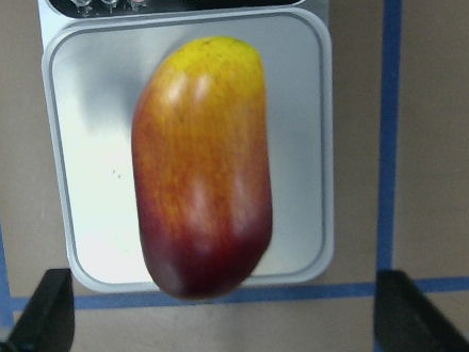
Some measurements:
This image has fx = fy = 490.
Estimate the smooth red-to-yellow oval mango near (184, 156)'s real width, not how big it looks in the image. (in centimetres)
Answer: 6cm.
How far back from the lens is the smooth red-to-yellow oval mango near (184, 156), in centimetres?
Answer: 19cm.
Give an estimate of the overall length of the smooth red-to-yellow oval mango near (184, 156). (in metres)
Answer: 0.11m.
